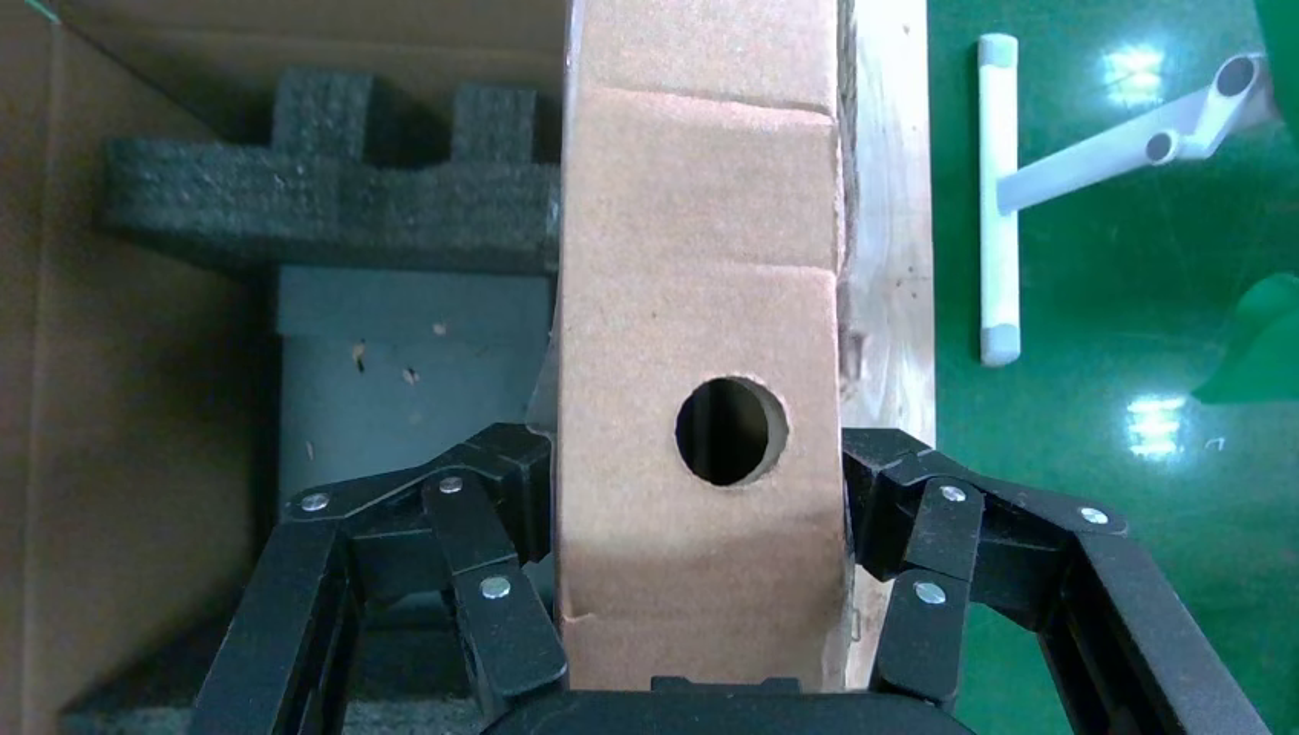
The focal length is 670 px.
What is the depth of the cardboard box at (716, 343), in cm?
12.1
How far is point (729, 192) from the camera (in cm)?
12.0
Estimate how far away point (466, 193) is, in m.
0.322
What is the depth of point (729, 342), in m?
0.119
